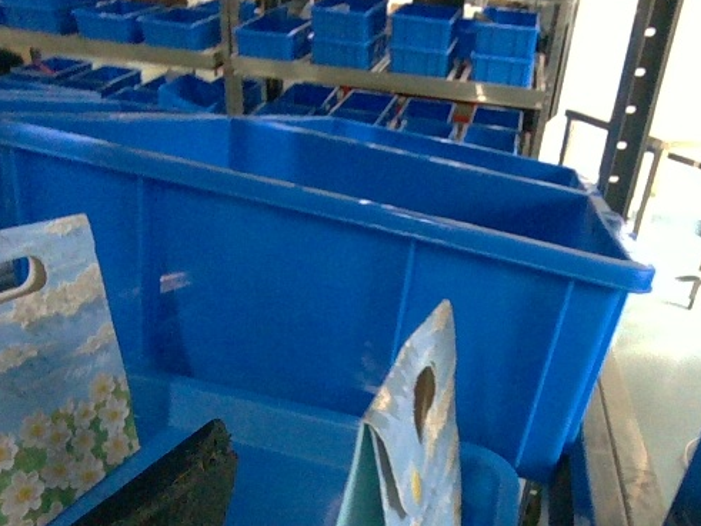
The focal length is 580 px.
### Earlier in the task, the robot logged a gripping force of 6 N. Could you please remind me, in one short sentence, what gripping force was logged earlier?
The gripping force logged earlier was 6 N.

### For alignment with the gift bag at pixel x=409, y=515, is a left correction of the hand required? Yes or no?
yes

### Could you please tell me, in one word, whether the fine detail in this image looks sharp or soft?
Soft

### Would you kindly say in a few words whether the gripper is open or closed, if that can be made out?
Not clear from this view

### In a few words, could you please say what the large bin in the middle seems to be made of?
Smooth, hard plastic

